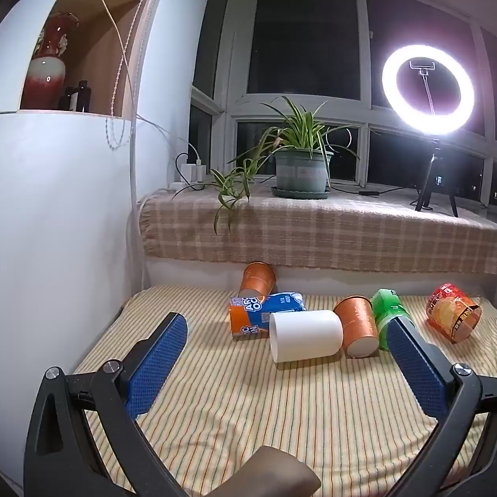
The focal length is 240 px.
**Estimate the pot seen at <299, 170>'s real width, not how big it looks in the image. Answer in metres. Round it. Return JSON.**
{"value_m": 0.12}

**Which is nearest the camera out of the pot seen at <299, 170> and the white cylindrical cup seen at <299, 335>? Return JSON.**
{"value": "white cylindrical cup"}

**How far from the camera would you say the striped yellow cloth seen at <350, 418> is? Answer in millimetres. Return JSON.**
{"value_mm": 227}

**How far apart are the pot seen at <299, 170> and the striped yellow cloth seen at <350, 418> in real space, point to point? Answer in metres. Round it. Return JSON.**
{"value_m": 0.49}

